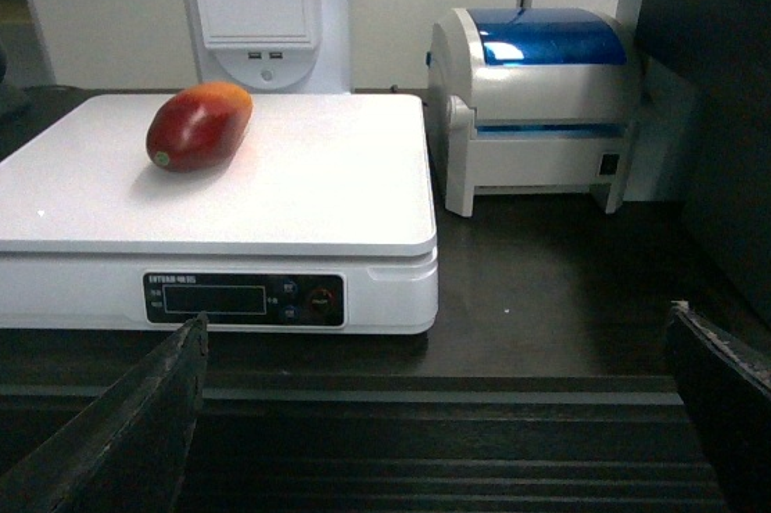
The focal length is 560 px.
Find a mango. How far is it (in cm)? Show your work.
Position in the image: (200, 126)
Endpoints: (149, 126), (246, 126)
Size in pixels = 246 - 149 = 97 px
Actual size ≈ 7.2 cm
Depth = focal length × actual size / size in pixels = 560 × 7.2 / 97 = 41.6 cm
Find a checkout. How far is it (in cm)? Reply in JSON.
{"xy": [479, 458], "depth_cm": 40.4}
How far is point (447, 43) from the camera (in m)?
0.532
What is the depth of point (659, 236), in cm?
51.5
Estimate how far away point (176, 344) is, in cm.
9.0
